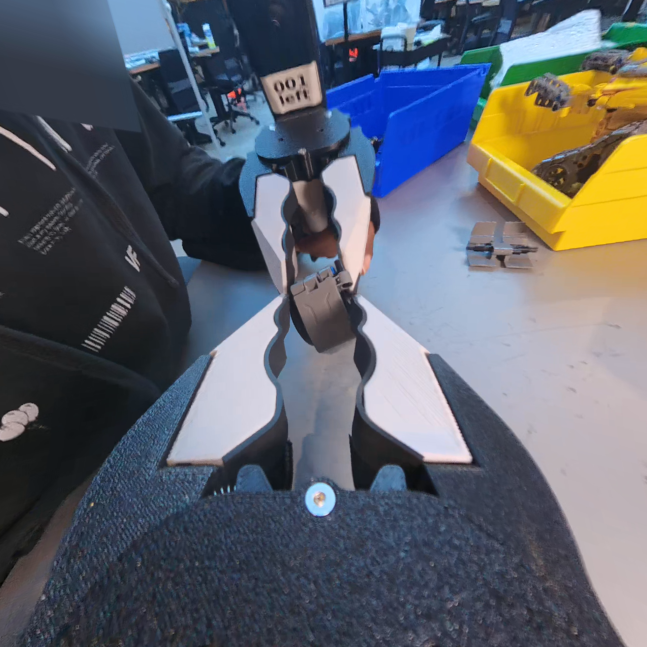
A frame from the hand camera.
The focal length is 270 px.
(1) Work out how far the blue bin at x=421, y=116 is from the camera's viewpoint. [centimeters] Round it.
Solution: About 37 centimeters
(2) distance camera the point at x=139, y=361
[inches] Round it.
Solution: About 8 inches
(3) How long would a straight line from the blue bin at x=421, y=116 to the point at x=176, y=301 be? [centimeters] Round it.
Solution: About 39 centimeters
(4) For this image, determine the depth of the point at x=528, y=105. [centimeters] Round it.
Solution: About 34 centimeters
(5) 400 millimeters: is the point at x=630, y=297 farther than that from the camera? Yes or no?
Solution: No
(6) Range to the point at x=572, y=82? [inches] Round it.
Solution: About 13 inches
